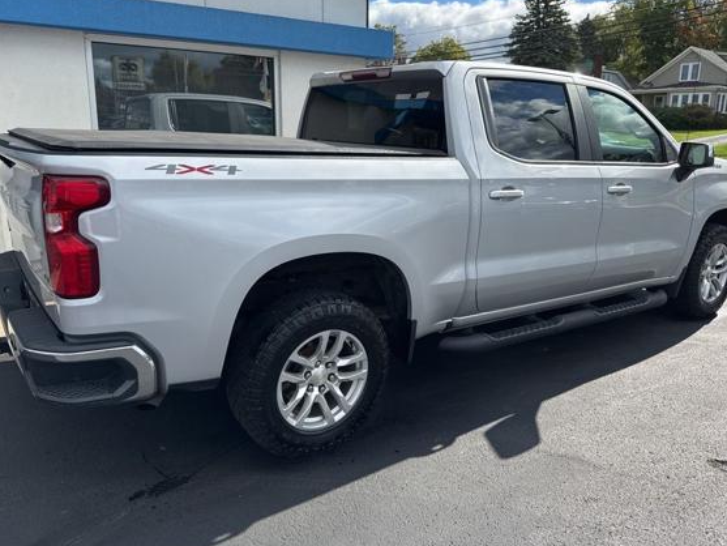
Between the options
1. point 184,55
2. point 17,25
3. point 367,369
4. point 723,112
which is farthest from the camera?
point 723,112

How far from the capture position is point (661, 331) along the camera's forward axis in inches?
213

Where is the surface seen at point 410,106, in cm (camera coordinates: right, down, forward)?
(29, -103, 402)

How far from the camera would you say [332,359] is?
3275 millimetres

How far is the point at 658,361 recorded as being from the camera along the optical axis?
475 cm

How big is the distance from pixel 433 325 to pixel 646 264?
6.66 feet

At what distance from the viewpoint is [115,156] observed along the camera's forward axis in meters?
2.56

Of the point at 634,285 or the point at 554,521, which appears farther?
the point at 634,285

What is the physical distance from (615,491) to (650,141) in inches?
108

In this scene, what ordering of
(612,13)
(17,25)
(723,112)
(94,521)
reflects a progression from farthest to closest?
(612,13) → (723,112) → (17,25) → (94,521)

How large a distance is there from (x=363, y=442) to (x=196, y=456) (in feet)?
2.91

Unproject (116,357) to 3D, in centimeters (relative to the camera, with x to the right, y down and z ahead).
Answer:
(-99, 34, 264)

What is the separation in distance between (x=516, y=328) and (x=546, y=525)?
145 cm

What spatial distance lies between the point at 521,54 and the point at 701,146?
204 feet

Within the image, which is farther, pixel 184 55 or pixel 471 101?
pixel 184 55

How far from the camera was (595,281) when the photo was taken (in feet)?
14.7

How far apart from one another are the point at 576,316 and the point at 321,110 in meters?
2.34

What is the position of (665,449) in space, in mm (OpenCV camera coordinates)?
(1624, 952, 3488)

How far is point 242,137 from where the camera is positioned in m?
3.62

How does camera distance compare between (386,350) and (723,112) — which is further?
(723,112)

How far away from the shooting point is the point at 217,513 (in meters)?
2.94

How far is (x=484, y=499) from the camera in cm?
304

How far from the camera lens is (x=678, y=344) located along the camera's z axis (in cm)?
510
